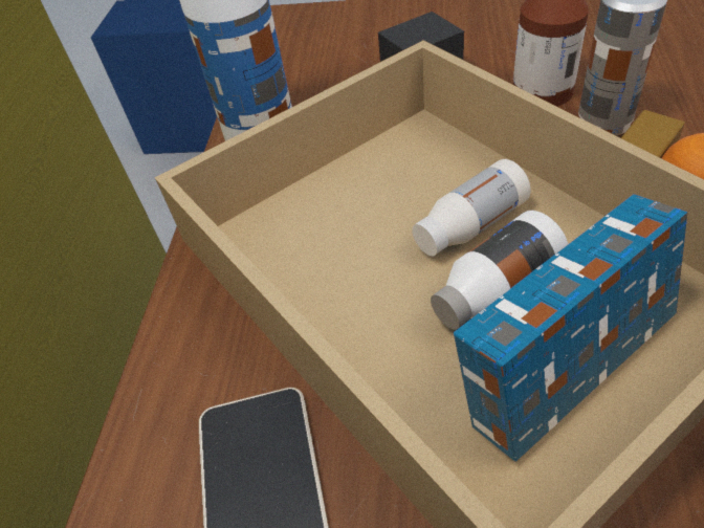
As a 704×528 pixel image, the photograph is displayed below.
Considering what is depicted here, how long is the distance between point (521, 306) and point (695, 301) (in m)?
0.188

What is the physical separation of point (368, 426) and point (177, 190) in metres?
0.252

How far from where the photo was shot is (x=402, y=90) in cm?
61.7

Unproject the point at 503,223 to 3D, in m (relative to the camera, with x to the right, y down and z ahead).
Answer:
(0.133, -0.035, 0.527)

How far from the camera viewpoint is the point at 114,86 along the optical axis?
1.979 meters

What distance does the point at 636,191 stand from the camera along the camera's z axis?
0.477 m

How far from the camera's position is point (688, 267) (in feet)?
1.551

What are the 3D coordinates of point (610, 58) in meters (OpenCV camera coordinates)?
(0.230, -0.183, 0.533)

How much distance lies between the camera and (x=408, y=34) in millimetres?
663

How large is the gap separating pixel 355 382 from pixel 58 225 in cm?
74.2

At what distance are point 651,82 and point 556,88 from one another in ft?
0.385

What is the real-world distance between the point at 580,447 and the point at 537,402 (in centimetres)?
5.5

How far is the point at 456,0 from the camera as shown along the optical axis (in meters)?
0.819

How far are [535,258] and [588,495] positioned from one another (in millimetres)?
187

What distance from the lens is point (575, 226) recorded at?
1.690 feet

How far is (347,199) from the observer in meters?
0.570

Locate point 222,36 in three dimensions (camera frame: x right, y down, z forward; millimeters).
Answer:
(-111, -196, 525)

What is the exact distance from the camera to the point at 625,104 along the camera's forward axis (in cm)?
56.2
